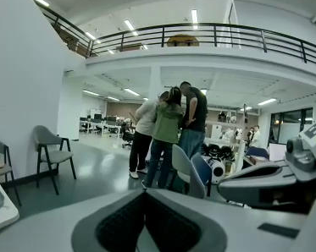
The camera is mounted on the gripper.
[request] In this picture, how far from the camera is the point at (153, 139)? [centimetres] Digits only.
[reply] 186.1
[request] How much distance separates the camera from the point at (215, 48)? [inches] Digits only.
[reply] 102.1
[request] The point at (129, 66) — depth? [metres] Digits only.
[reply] 3.263
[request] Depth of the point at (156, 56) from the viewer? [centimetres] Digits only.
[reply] 302.7
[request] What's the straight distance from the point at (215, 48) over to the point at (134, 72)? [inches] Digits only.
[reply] 93.2
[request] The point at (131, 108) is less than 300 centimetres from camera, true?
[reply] Nope
